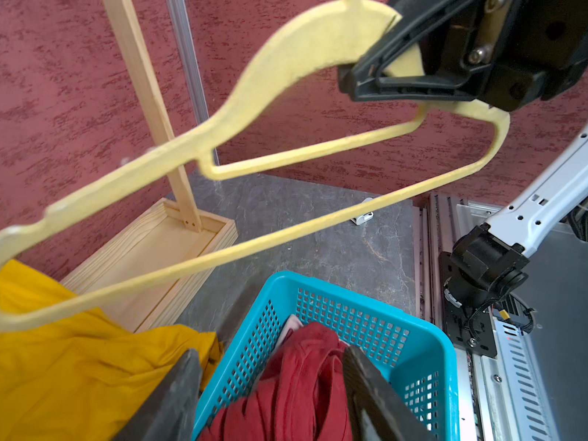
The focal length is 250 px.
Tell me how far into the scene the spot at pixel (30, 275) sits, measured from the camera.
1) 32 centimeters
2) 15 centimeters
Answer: 1
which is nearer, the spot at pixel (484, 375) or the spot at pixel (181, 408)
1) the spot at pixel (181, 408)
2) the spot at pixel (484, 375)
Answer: 1
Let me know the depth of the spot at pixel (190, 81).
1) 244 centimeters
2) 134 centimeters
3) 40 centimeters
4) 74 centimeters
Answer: 4
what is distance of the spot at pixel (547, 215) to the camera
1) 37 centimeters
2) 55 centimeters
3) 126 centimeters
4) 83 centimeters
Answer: 1
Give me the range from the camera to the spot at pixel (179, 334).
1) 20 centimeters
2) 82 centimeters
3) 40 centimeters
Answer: 3
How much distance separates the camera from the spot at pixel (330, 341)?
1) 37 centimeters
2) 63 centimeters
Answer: 1
